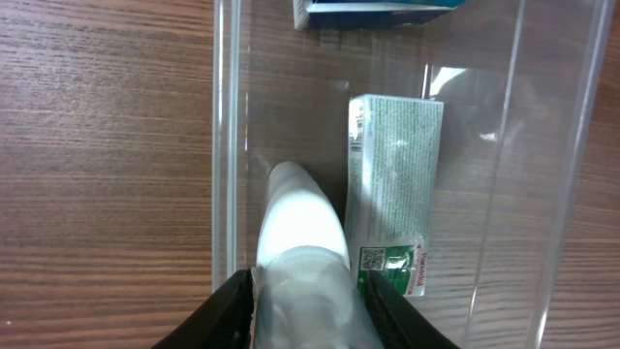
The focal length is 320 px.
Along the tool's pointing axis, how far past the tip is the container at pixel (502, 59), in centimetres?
15.8 cm.
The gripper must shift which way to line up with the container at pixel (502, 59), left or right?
Right.
